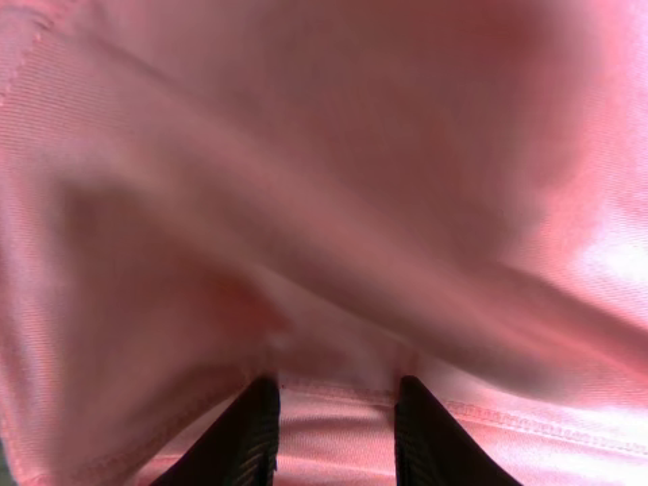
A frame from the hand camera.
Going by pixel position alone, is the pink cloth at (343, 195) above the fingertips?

Yes.

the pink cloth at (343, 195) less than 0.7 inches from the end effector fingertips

No.

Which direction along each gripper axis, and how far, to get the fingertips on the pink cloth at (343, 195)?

Right: 0.2 inches, up: 1.6 inches and forward: 0.6 inches.

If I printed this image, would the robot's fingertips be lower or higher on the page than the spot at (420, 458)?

Higher.

